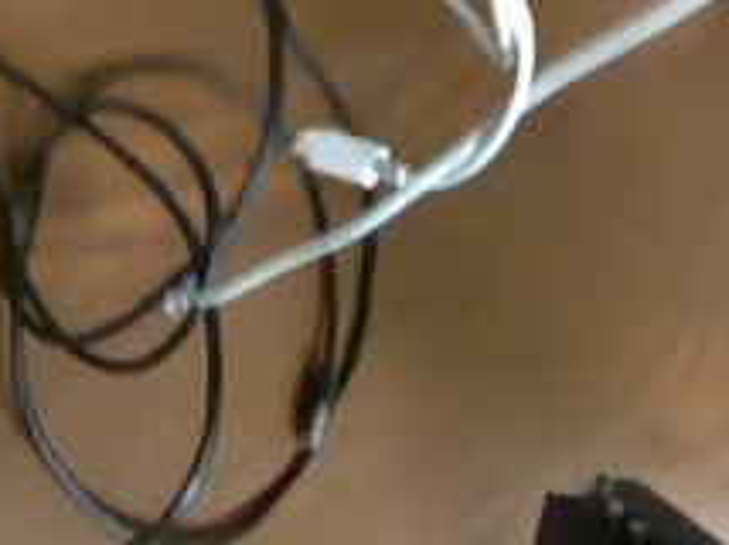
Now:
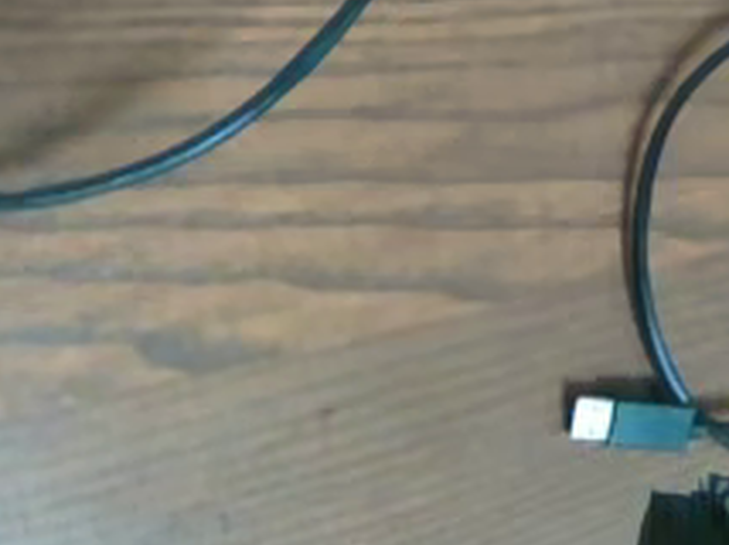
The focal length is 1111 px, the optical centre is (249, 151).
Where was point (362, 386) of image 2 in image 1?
out of view
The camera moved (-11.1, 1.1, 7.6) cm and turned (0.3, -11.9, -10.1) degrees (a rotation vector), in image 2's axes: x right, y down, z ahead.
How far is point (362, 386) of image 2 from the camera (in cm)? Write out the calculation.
Same point in image 1: out of view, so can't triangulate
Depth by eye ~ 29.5 cm
